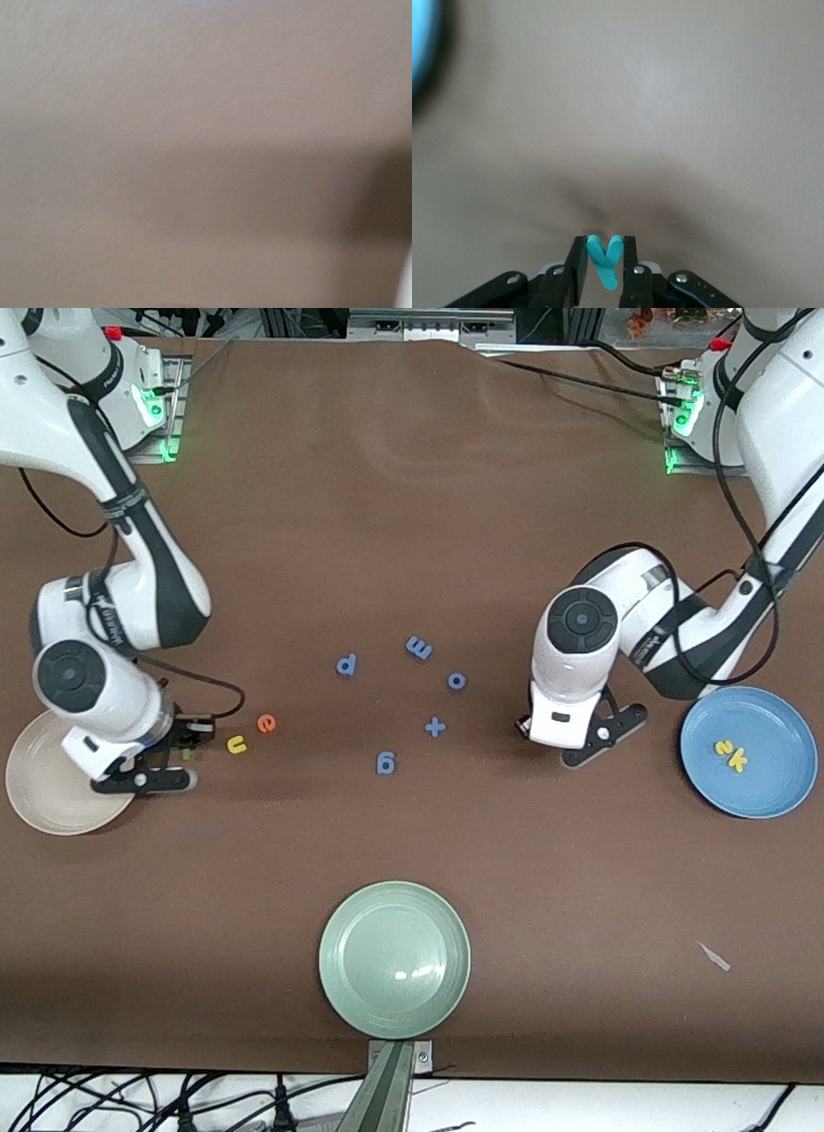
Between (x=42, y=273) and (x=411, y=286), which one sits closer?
(x=411, y=286)

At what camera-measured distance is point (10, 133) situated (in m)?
0.169

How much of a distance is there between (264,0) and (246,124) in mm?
37

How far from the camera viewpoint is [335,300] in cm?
16.3

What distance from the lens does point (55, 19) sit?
0.534 feet

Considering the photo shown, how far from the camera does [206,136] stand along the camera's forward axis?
16.2cm

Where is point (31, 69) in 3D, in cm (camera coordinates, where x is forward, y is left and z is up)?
(16.6, 5.3, 2.5)

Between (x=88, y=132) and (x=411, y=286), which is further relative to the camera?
(x=88, y=132)

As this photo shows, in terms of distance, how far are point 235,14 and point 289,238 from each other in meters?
0.072

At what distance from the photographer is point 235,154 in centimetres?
16.1

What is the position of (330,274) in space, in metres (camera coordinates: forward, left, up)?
(0.162, -0.042, -0.040)

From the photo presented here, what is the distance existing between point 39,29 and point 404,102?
114 mm

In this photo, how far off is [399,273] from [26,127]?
0.428ft

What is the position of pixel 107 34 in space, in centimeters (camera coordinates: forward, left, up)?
(16.2, 2.9, 3.6)

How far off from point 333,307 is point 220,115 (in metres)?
0.075

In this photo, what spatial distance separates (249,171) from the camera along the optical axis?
6.36 inches

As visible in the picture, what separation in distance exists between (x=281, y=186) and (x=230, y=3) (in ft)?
0.189

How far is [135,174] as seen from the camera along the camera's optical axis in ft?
0.545

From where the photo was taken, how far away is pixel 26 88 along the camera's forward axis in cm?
16.7

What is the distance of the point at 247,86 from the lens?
0.520 ft
